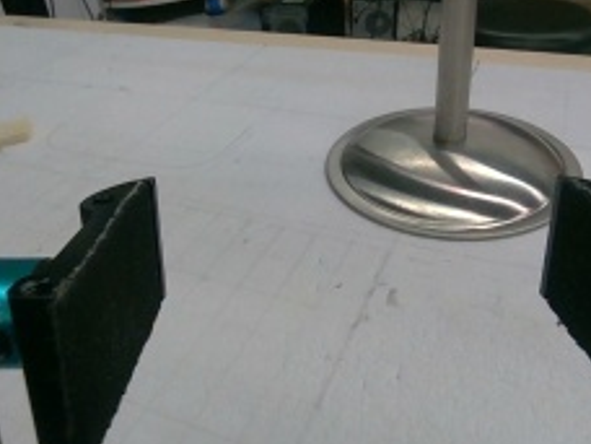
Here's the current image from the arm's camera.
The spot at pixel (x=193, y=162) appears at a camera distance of 0.363 m.
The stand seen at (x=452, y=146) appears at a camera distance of 0.320 m.
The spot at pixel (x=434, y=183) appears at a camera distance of 0.303 m.
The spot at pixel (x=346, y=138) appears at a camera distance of 0.364 m.
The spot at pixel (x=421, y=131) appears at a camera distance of 0.342 m.
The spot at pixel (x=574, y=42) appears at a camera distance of 1.049 m.
